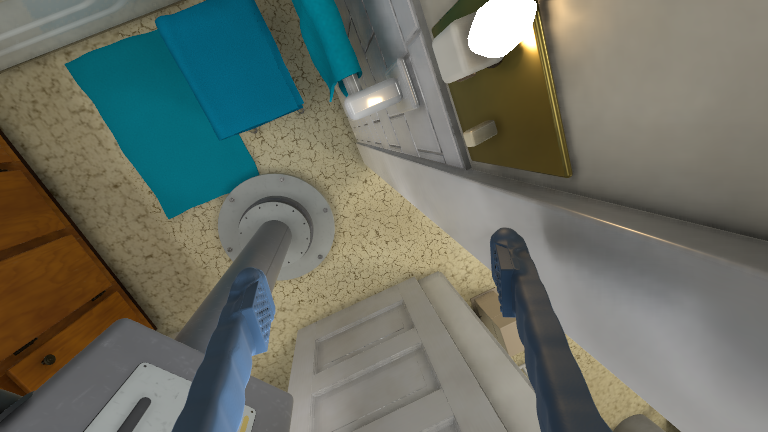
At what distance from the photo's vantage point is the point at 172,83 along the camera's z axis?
1269mm

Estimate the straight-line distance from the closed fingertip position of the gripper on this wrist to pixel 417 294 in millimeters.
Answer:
1407

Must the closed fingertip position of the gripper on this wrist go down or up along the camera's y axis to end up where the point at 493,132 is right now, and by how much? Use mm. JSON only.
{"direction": "up", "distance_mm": 89}

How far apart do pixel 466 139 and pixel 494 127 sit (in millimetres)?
22

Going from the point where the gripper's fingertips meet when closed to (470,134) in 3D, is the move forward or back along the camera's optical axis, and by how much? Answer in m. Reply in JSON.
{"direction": "forward", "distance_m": 0.026}

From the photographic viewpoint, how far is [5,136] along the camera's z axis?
1219mm

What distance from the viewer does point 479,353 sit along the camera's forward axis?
1.111 m

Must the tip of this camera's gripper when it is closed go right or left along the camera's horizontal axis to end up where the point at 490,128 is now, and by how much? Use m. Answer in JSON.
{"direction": "right", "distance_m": 0.075}

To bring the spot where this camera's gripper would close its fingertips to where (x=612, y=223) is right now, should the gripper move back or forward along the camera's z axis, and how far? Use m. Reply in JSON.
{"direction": "back", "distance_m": 0.040}

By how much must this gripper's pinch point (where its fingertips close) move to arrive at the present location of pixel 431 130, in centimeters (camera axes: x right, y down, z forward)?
(5.6, -12.8, 16.6)

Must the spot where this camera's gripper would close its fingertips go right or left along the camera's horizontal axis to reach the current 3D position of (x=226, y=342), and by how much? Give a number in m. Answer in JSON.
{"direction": "left", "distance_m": 0.058}

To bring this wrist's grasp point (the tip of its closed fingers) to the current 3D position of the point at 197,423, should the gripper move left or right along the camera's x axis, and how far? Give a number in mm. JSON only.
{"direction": "left", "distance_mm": 49}

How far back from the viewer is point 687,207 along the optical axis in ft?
0.381

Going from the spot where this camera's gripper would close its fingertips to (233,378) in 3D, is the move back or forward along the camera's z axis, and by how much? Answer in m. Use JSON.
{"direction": "back", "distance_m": 0.068}

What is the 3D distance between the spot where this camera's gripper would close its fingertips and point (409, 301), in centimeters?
138.4

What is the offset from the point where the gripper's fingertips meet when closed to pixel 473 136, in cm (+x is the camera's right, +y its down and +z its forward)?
(6.2, -8.5, 2.6)

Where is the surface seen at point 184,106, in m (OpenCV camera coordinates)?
(-0.856, -0.470, 1.297)

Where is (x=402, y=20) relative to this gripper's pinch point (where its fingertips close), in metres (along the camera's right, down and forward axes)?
(0.020, -0.216, 0.110)
